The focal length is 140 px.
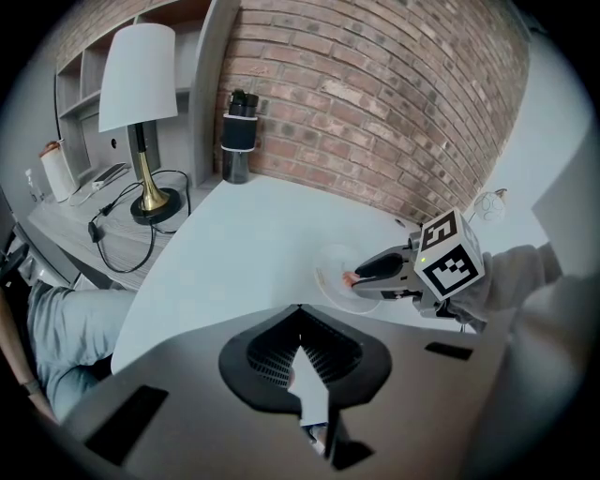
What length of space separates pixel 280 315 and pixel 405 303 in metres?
0.302

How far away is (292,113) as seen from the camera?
13.73 inches

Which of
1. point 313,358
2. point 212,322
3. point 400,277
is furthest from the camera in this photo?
point 400,277

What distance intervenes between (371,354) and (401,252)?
0.728 ft

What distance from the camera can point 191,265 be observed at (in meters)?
0.189

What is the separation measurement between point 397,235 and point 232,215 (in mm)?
548

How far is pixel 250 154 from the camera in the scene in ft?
1.428

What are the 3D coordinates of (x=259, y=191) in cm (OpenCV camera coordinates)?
(-11.5, -13.5, 39.6)

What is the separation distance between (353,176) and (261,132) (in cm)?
36.2

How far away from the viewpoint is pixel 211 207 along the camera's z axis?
29.4cm

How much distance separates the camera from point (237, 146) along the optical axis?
31.3cm

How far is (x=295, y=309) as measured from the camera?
100mm

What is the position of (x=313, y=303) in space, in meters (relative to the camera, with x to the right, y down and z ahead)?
(0.023, 0.102, 0.207)

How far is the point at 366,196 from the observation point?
0.547 meters

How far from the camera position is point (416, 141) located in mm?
372

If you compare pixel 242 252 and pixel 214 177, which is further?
pixel 214 177

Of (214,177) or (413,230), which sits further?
(413,230)
